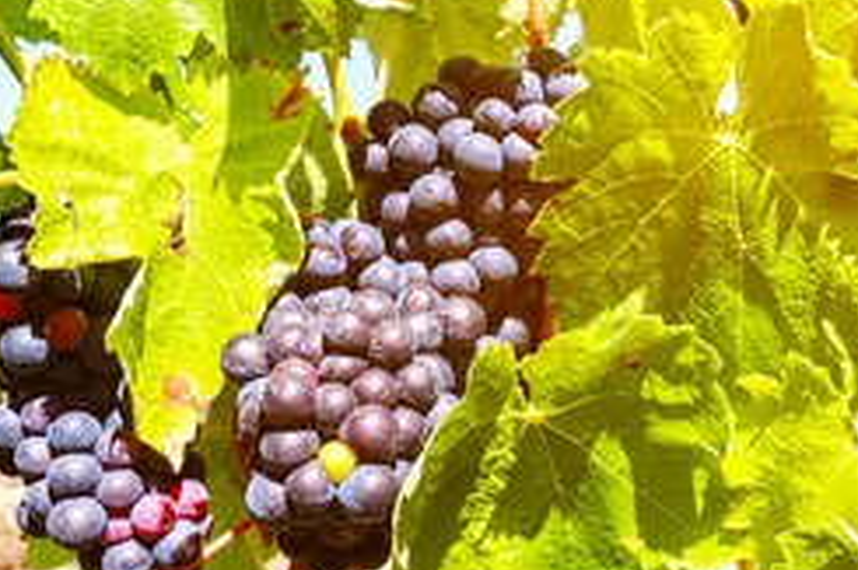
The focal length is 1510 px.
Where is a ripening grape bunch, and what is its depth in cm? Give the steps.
Pixel: (393, 309)
Endpoints: (281, 547), (541, 50)
Span in pixels = √((541 − 281)² + (547 − 50)²) = 561 px
Physical span ≈ 16.4 cm
Depth = focal length × physical span ÷ span in pixels = 1510 × 16.4 ÷ 561 = 44.1 cm
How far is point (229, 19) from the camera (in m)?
0.45
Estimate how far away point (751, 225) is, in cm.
43.5
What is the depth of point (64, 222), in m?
0.40
